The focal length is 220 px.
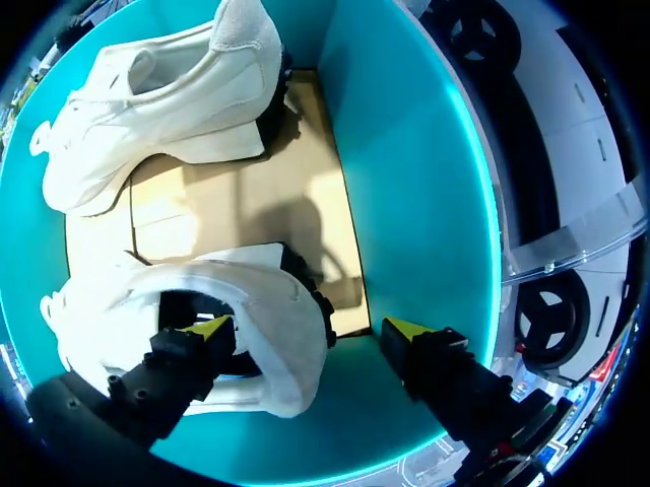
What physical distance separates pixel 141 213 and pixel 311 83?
0.711 feet

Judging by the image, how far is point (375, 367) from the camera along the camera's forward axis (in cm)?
13.0

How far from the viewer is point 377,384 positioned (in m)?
0.11

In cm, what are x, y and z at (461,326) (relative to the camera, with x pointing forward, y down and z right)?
(7.4, 3.7, 6.4)

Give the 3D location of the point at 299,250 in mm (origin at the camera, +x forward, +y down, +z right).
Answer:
(181, 6, -16)

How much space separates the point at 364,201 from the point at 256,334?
0.404ft

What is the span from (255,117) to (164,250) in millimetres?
139

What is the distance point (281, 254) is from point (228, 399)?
0.346ft

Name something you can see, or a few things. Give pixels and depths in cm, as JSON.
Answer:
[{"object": "shoe", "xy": [274, 335], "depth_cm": 7.0}]

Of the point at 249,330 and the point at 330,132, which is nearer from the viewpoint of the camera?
the point at 249,330

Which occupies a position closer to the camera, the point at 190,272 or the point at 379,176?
the point at 190,272

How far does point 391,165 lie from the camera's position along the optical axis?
4.36 inches

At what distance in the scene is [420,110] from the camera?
7.4 cm

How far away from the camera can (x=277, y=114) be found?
0.16 m

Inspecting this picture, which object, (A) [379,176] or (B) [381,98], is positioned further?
(A) [379,176]

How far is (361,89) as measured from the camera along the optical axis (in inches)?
4.54

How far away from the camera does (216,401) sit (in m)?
0.08

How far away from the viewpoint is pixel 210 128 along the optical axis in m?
0.12
